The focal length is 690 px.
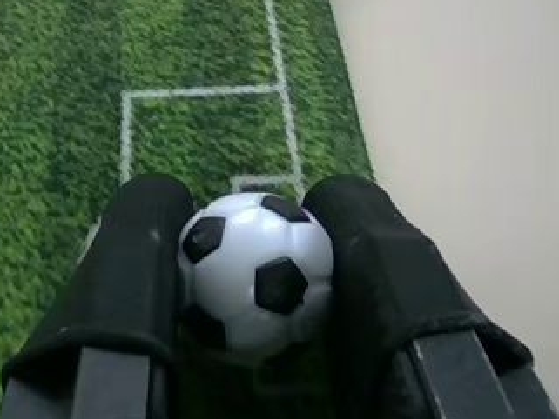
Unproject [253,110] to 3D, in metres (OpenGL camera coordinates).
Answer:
(-0.005, 0.018, -0.126)

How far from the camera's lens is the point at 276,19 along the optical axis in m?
0.140

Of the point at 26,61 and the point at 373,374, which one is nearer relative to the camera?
the point at 373,374

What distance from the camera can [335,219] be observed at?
0.282ft

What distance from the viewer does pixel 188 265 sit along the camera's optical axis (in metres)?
0.081

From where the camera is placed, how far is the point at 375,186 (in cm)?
9.2

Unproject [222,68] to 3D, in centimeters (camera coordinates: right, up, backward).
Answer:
(-1.1, 2.7, -13.2)

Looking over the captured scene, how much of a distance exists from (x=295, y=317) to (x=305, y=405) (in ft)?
0.059

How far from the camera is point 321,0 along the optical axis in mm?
145

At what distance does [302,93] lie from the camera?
5.10 inches

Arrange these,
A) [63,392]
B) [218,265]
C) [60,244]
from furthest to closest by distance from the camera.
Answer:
[60,244], [218,265], [63,392]

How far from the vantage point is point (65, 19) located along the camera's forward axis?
0.136 m

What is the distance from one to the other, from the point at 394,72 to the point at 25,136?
7.1cm

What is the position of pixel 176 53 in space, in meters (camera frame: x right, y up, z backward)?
(-0.020, 0.031, -0.133)

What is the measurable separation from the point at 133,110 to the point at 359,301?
67 millimetres

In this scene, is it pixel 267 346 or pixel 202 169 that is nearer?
pixel 267 346

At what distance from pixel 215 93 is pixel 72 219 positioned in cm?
3.7

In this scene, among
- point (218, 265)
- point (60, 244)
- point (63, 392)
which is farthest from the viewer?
point (60, 244)

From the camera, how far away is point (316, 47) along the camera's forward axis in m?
0.136

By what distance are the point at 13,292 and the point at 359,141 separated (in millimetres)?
65

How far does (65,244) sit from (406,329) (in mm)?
62

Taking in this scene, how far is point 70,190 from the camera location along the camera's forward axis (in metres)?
0.113
